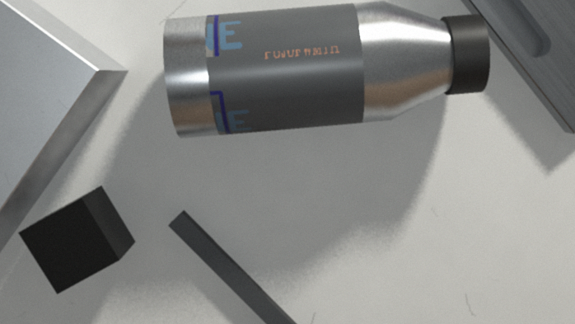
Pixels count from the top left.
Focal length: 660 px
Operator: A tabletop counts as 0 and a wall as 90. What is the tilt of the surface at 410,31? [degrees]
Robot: 37 degrees
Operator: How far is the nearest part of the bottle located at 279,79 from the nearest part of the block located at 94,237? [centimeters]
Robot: 4.4 cm
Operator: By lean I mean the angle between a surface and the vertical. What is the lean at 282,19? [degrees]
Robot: 37 degrees
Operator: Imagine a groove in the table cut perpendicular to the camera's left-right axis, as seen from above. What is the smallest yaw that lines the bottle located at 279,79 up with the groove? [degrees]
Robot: 87 degrees
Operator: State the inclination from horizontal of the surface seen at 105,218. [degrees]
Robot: 90 degrees
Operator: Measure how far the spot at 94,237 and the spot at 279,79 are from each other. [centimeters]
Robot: 9.6 cm
